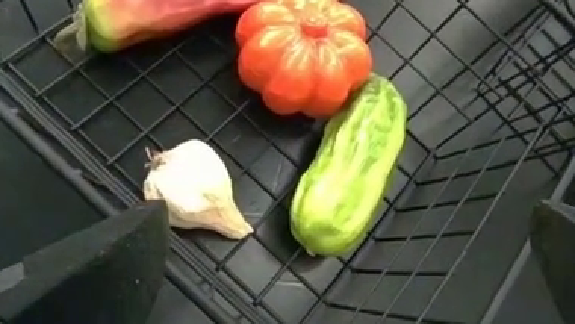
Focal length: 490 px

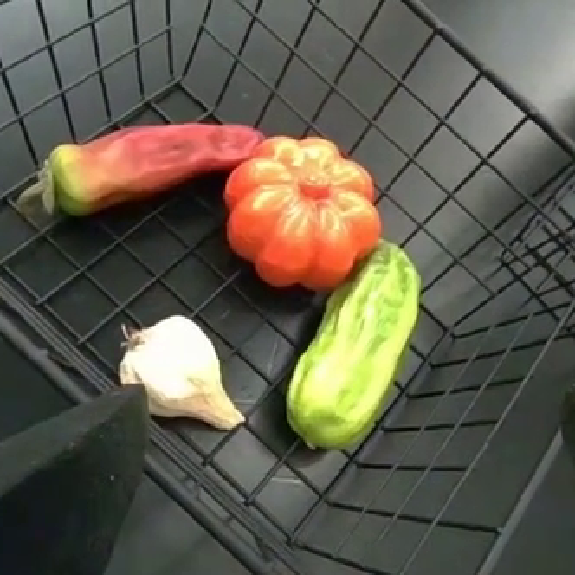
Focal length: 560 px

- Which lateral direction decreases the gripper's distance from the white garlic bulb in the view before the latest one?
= left
